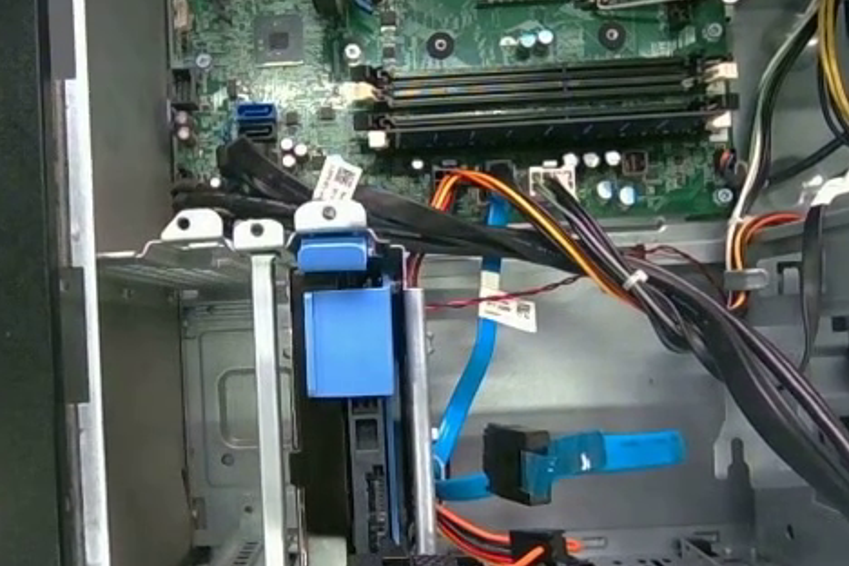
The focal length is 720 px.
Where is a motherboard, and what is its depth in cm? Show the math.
Location: (401, 22)
Endpoints: (171, 43), (728, 43)
Size in pixels = 728 - 171 = 557 px
True size: about 24.3 cm
Distance = focal length * true size / size in pixels = 720 * 24.3 / 557 = 31.4 cm
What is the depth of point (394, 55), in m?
0.32
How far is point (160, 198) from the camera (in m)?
0.28
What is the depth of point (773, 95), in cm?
30.4
